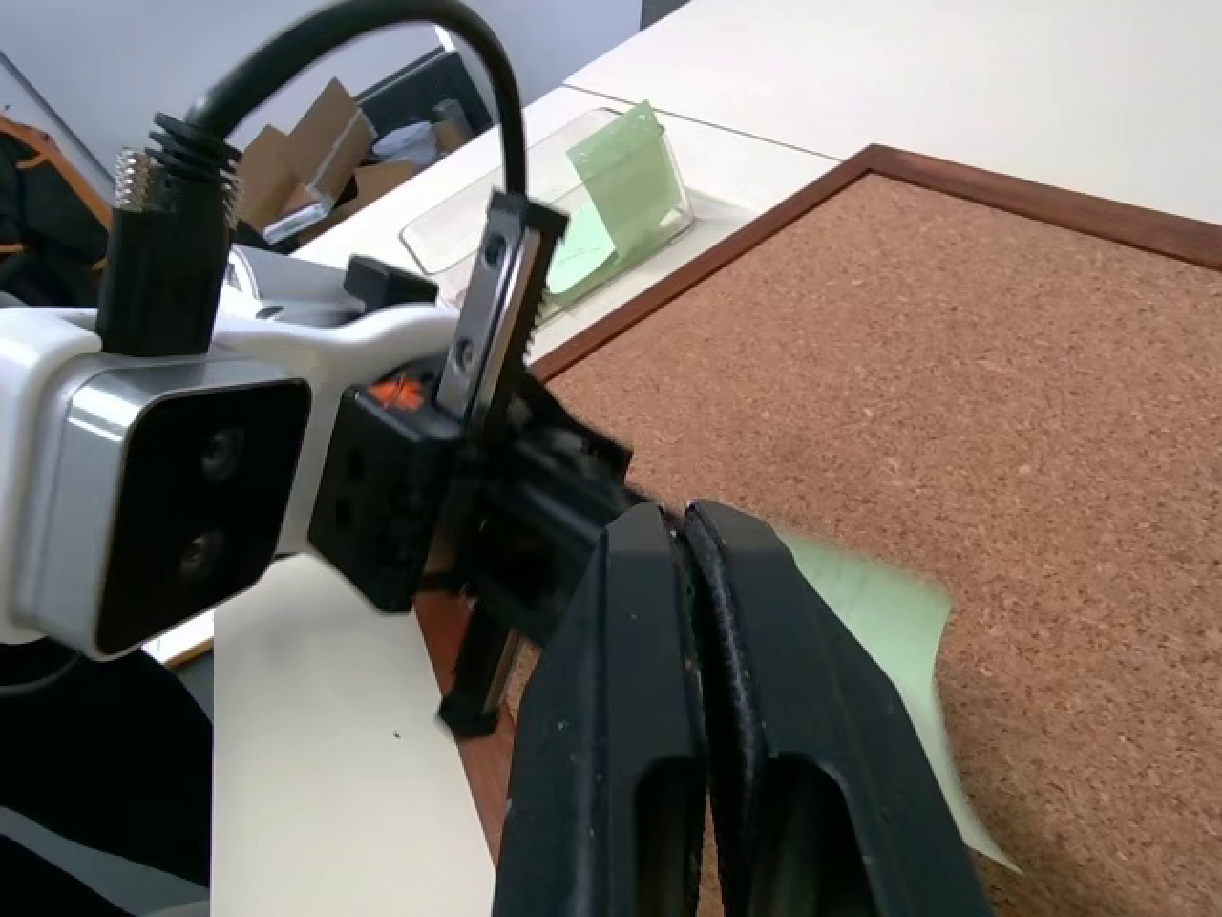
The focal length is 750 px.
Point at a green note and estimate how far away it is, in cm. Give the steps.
Position in the image: (625, 170)
Opposite edges: (607, 127), (660, 229)
Span in pixels = sqrt((660 - 607)^2 + (229 - 127)^2) = 115 px
True span ≈ 6.1 cm
Depth = focal length * true span / span in pixels = 750 * 6.1 / 115 = 39.8 cm
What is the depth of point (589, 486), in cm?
13.9
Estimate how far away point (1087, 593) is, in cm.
17.9
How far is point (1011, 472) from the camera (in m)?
0.211
